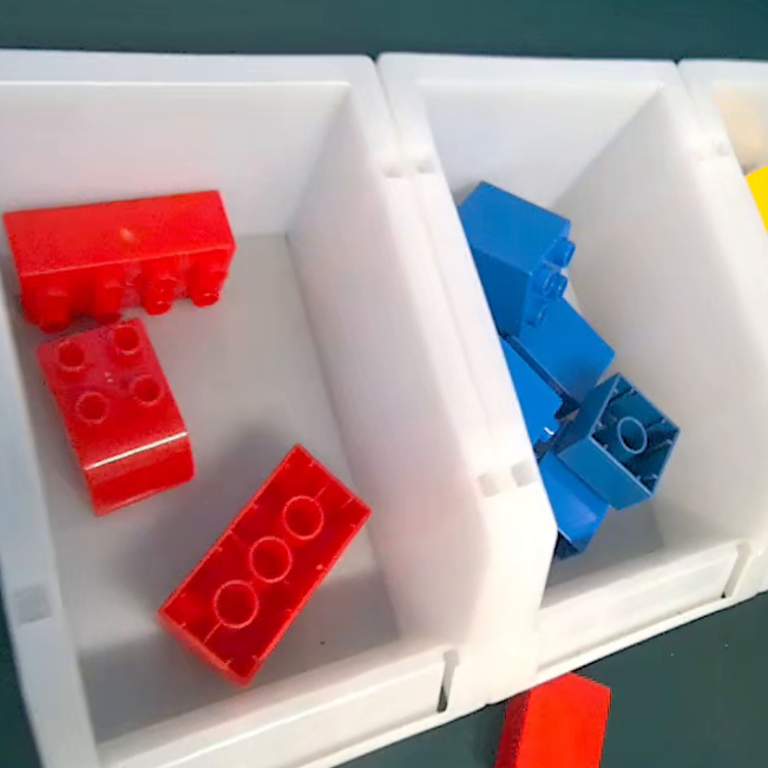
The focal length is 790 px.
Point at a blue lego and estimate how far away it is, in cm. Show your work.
Pixel: (619, 438)
Opposite edges: (578, 411), (661, 476)
Span in the image = sqrt((661 - 578)^2 + (476 - 411)^2) = 105 px
Physical span: about 3.7 cm
Depth = focal length * physical span / span in the image = 790 * 3.7 / 105 = 27.8 cm
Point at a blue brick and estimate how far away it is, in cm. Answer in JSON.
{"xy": [565, 349], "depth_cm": 30.2}
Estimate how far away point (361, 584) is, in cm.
26.6
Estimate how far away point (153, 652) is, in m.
0.24
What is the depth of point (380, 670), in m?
0.22
